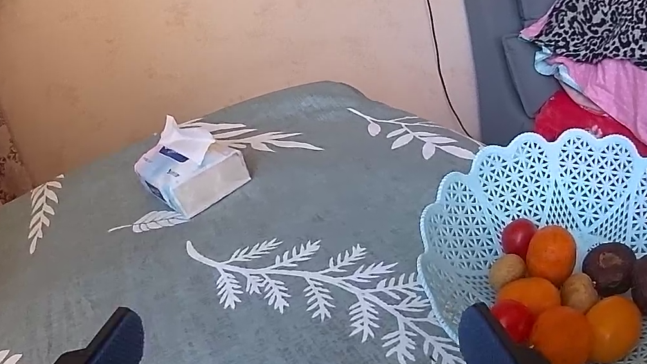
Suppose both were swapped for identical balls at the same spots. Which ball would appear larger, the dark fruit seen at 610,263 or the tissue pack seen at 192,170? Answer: The dark fruit
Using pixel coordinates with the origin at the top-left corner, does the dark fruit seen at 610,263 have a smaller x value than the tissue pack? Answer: No
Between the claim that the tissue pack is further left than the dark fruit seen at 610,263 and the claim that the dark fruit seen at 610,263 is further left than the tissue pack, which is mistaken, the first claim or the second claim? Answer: The second claim
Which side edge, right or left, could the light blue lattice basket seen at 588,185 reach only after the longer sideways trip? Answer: Left
